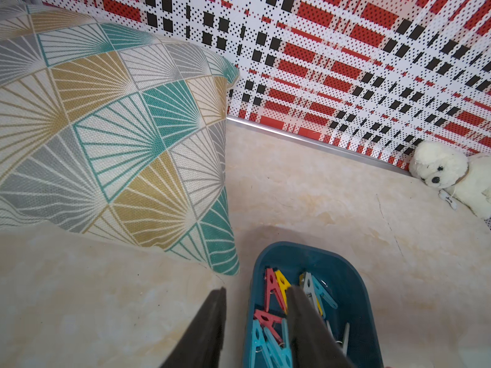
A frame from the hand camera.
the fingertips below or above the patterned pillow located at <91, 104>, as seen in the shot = Below.
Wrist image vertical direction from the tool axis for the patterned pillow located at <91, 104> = Up.
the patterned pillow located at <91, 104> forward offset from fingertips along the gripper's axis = 14.9 cm.
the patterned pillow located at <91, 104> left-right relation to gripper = Left.
